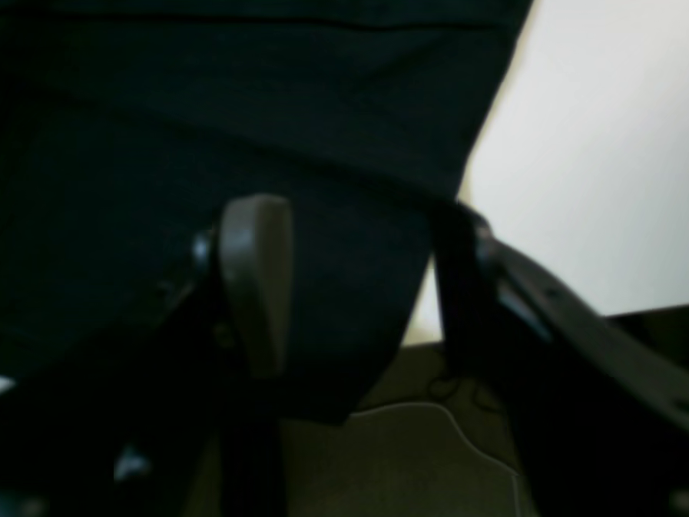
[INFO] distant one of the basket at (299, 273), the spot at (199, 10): no basket in view
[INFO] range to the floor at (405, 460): 89 cm
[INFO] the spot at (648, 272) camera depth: 18 cm
